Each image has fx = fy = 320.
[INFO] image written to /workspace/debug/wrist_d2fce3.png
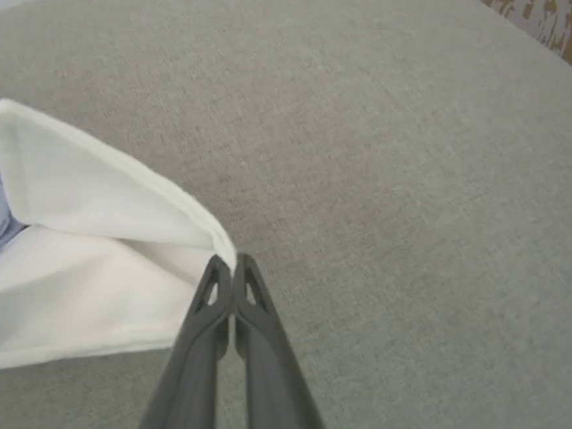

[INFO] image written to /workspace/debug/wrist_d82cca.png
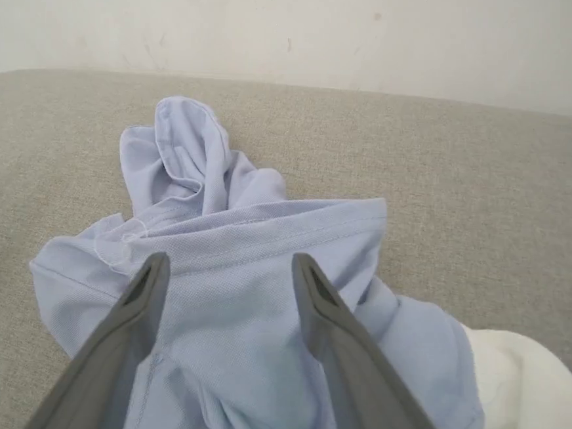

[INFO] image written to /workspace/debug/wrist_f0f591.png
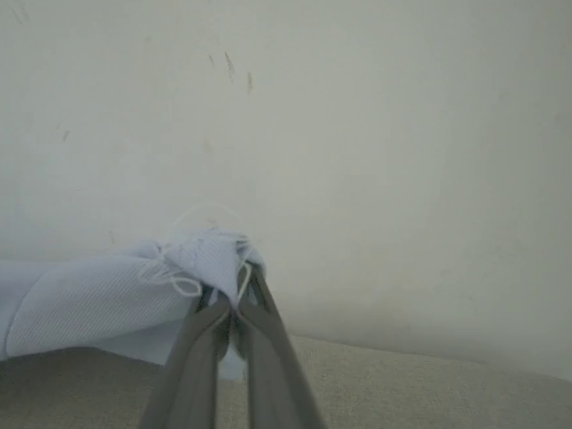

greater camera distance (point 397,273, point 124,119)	point 397,273
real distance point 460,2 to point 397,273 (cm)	27.7
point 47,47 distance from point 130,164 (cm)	12.1
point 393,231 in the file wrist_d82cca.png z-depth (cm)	26.6
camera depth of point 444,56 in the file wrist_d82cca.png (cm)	51.8
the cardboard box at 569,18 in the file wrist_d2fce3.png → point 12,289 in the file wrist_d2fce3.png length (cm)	89.3
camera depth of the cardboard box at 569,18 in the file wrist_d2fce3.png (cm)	63.5
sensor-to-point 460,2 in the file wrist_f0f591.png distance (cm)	24.7
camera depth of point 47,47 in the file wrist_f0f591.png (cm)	24.2
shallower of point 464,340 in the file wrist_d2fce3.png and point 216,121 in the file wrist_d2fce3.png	point 464,340 in the file wrist_d2fce3.png
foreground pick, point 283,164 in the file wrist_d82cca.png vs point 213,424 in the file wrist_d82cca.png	point 213,424 in the file wrist_d82cca.png
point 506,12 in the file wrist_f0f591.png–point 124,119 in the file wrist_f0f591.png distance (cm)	31.3
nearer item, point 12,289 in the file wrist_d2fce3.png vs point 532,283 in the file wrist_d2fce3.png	point 12,289 in the file wrist_d2fce3.png
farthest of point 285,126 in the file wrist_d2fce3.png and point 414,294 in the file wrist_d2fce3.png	point 285,126 in the file wrist_d2fce3.png
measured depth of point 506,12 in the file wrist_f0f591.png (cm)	25.3
